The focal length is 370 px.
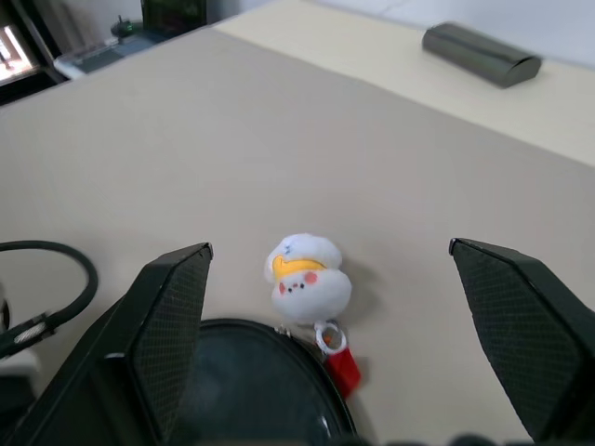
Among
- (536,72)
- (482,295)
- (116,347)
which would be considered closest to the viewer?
(116,347)

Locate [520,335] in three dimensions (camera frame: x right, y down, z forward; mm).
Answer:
(45, 23, 73)

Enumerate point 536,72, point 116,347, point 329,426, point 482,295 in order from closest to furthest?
point 116,347 → point 482,295 → point 329,426 → point 536,72

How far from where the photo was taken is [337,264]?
0.255 meters

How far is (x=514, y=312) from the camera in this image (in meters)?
0.075

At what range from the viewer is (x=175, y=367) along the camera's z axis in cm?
7.3

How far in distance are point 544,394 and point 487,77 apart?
1.823 ft

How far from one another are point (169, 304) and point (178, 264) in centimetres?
1.1

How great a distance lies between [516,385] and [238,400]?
180mm

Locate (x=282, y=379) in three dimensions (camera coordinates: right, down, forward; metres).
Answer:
(-0.007, 0.094, 0.219)

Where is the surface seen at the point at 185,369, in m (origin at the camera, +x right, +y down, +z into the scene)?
(-0.023, 0.032, 0.079)

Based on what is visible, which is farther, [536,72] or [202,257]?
[536,72]

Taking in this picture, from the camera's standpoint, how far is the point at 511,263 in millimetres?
78

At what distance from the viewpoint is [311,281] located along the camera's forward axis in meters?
0.235

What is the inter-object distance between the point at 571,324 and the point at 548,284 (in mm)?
11

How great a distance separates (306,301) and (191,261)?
155 millimetres

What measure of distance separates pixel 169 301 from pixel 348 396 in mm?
175

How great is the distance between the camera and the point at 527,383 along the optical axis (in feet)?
0.231

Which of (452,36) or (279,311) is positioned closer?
(279,311)

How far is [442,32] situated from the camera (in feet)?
1.842

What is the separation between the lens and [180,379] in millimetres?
76

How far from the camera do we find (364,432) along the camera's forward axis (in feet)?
0.707
